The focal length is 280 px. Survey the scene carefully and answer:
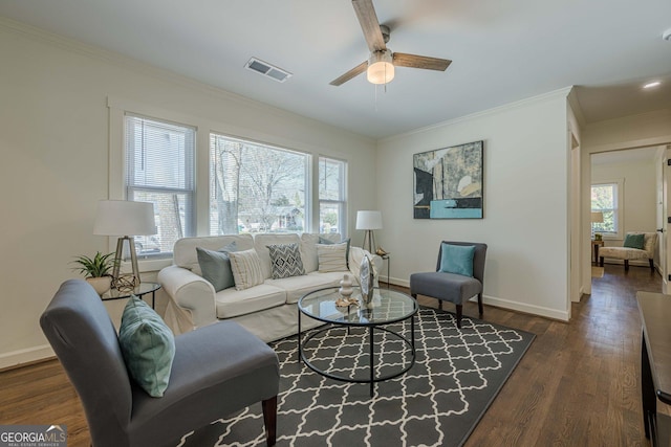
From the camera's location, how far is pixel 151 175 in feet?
9.12

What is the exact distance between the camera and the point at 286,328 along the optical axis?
271 centimetres

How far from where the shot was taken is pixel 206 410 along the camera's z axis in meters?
1.24

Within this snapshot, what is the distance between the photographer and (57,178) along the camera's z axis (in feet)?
7.49

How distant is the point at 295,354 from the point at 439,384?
1150 mm

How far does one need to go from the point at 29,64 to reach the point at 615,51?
4.74 metres

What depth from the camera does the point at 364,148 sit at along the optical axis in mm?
4930

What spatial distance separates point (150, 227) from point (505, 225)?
3872mm

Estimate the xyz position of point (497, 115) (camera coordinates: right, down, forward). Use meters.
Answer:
(2.09, -1.39, 3.65)

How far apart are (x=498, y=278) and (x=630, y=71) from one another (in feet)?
8.10

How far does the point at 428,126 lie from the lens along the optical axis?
434 cm

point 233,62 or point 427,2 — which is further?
point 233,62

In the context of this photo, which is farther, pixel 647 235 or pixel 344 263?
pixel 647 235

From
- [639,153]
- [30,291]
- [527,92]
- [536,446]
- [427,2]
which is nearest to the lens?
[536,446]

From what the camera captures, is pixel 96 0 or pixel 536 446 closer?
pixel 536 446

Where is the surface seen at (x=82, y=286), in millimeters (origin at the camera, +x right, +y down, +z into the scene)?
(-1134, 282, 1267)

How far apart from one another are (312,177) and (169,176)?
6.06 feet

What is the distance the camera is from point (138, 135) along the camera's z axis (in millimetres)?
2715

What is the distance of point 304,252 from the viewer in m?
3.54

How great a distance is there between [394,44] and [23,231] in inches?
129

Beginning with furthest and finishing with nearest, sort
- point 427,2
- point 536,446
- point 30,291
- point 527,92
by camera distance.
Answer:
1. point 527,92
2. point 30,291
3. point 427,2
4. point 536,446

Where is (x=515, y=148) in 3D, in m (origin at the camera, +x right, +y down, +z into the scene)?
(2.23, -0.93, 3.50)

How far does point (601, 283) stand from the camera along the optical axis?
5004 millimetres
